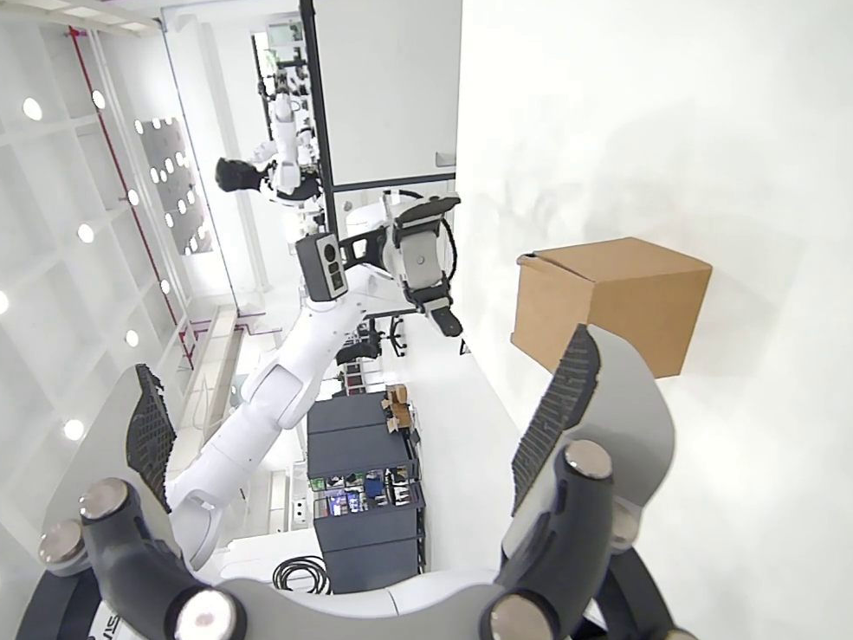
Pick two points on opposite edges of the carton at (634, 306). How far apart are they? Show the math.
True span ≈ 11.7 cm
Edges: (517, 299), (699, 311)
Span in pixels = √((699 - 517)² + (311 - 299)²) = 182 px
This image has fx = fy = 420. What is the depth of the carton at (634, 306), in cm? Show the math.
Depth = focal length × true span / span in pixels = 420 × 11.7 / 182 = 27.0 cm
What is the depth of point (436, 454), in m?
3.669
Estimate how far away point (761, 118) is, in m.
0.202
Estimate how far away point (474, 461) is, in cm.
267.0
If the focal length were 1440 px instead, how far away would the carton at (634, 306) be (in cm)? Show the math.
Depth = focal length × true span / span in pixels = 1440 × 11.7 / 182 = 92.6 cm
